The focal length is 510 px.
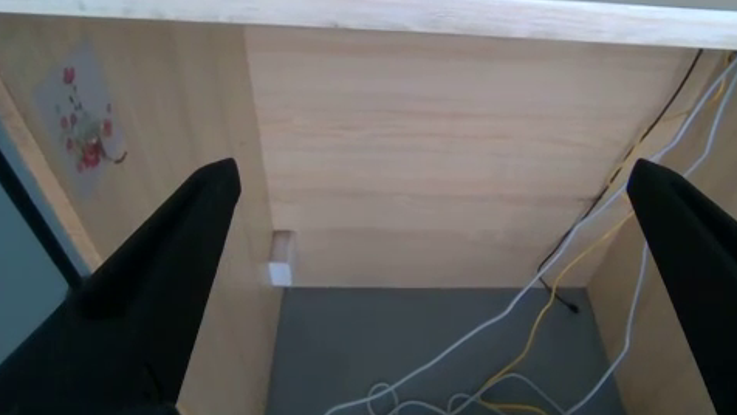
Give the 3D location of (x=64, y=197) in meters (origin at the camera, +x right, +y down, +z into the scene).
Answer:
(-0.170, -0.006, 0.298)

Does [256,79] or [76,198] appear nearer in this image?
[76,198]

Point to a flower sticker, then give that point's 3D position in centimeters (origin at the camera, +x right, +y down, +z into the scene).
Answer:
(82,124), at (-16.7, -4.8, 30.9)

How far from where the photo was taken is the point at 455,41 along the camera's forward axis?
27.46 inches

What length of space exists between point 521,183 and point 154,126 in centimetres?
66.3

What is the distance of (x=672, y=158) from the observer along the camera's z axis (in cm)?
83.8

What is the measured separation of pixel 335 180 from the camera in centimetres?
88.7

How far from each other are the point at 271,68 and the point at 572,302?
0.820 meters

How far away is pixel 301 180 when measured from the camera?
0.884 m

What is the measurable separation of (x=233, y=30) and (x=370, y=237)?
19.85 inches

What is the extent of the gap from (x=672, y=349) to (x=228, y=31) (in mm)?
856

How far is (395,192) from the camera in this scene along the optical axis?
91.6 centimetres

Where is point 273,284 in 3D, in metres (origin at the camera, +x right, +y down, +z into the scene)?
(-0.185, 0.151, 1.017)

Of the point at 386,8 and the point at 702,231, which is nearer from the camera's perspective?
the point at 702,231

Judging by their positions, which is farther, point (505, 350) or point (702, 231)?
point (505, 350)

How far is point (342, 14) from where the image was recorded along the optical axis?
222 mm

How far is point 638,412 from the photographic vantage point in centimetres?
95.8

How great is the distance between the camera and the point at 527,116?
0.794 m
